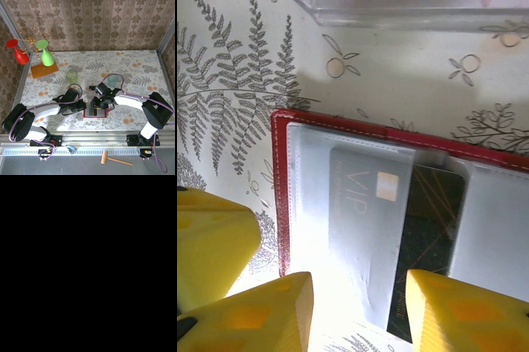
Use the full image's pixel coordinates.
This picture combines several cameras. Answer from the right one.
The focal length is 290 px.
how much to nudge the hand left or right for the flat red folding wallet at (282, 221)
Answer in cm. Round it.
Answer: Left: 4 cm
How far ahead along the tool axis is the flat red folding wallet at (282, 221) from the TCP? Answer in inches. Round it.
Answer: ~3 in
